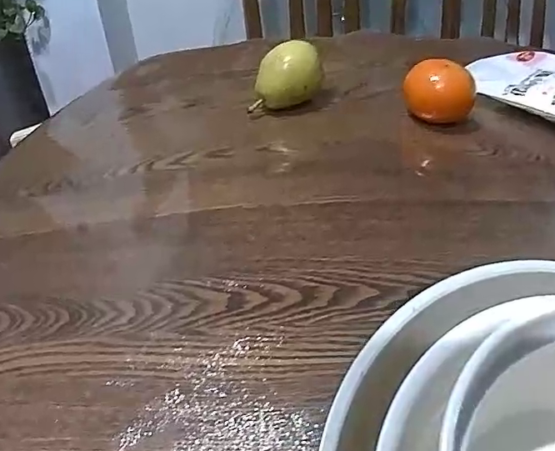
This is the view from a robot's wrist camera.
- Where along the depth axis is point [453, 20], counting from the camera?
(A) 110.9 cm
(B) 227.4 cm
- A
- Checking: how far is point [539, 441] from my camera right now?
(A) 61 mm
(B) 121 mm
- B
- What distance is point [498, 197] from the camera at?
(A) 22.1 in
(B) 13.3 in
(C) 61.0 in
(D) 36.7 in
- B
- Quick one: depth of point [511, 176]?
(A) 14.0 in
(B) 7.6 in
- A
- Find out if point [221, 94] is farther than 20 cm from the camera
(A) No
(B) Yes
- B
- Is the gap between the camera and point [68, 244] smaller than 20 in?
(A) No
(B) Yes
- B
